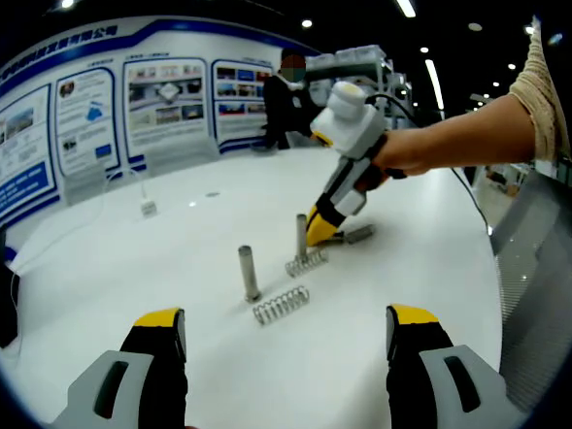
Query: For my depth test, please say which of point <202, 146> and point <160, 127> is the farther object.
Result: Point <160, 127>, by depth.
Query: Can you tell how far point <427, 222> is from the camera? Roughly is fine.
Result: Estimated at 12 inches.
Query: Depth comparison between point <431, 234> and point <337, 128>: which is farther?
Result: Point <431, 234> is more distant.
Query: Camera distance of point <381, 313>? Roughly is fine.
Result: The depth is 6 inches.
